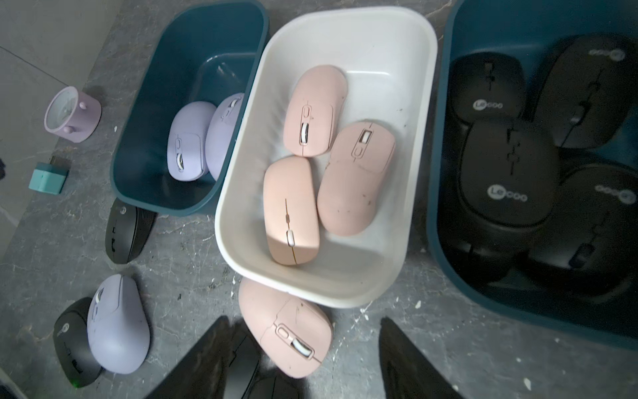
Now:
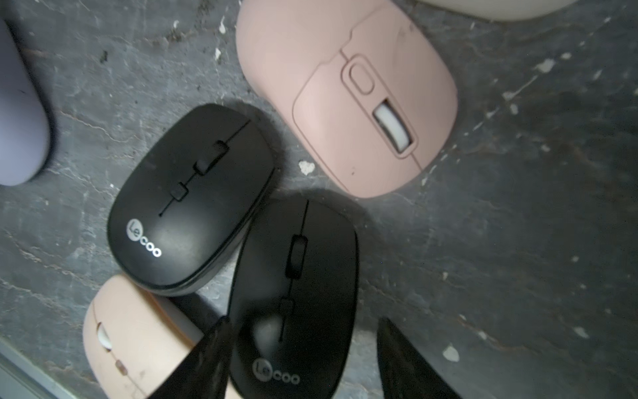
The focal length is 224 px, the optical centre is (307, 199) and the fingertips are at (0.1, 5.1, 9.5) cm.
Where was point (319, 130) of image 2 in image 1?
[271, 351]
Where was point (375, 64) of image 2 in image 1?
[288, 325]
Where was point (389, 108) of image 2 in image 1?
[297, 340]
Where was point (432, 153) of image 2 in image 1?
[324, 353]
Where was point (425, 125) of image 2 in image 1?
[316, 343]
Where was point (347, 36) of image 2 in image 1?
[275, 317]
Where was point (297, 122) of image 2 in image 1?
[263, 347]
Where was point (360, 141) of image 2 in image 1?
[288, 356]
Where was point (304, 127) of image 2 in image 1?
[265, 350]
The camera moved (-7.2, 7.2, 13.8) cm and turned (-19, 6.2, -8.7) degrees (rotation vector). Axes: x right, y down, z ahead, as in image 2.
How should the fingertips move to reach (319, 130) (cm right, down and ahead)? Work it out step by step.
Same point in image 1: (271, 351)
Lens distortion: small, but non-square pixels can throw off triangulation
Estimated depth ≈ 8.2 cm
Right of the camera ≈ 0.5 cm
Down from the camera ≈ -2.4 cm
Offset = (right, down, depth) − fingertips = (0.5, -2.4, 8.2) − (0.1, 5.1, 9.5) = (0.4, -7.5, -1.3) cm
Between the fingers? no
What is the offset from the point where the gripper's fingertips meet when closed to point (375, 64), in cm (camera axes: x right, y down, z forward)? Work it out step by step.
Same point in image 1: (288, 325)
Lens distortion: small, but non-square pixels can throw off triangulation
Estimated depth ≈ 7.8 cm
Right of the camera ≈ 2.4 cm
Down from the camera ≈ -4.4 cm
Offset = (right, down, depth) − fingertips = (2.4, -4.4, 7.8) − (0.1, 5.1, 9.5) = (2.3, -9.5, -1.7) cm
Between the fingers? no
